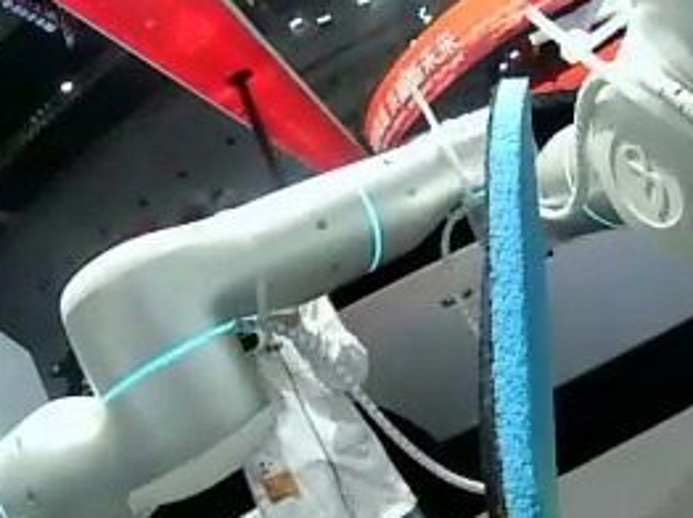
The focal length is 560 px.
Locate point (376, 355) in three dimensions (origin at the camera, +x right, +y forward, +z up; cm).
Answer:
(13.9, 264.2, -45.2)

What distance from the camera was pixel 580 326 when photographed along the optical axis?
2470mm

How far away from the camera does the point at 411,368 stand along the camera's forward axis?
2610 mm

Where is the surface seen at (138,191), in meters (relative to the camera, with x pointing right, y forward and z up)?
(-2.622, 6.621, 0.862)

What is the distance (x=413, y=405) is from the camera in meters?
2.609

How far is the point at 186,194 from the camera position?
22.314 feet

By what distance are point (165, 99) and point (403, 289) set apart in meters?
5.186

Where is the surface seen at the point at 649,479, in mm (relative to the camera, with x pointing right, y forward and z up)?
(445, 712, -337)

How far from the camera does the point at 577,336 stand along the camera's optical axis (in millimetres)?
2475

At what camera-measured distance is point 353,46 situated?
6.435m

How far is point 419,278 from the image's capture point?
2.613 metres

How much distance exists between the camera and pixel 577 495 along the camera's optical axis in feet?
2.659

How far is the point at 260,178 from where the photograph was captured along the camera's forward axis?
6.985 metres

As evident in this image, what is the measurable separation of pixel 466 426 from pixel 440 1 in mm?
5583
